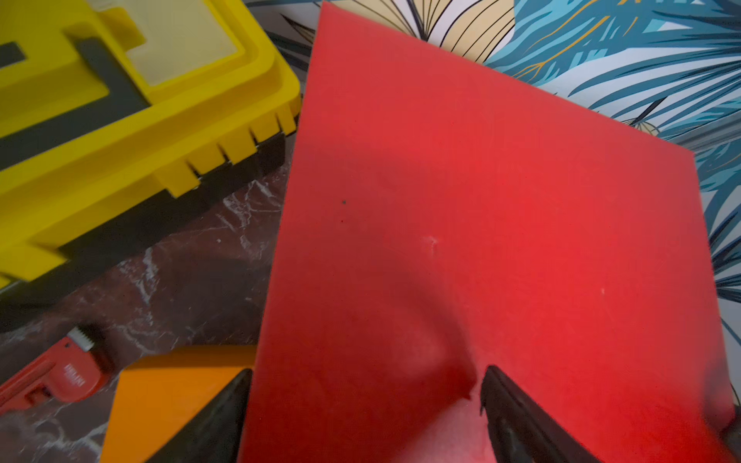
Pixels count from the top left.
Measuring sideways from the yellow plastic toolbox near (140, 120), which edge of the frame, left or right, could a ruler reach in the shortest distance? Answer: Left.
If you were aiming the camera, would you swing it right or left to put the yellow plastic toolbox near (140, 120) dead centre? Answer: Left.
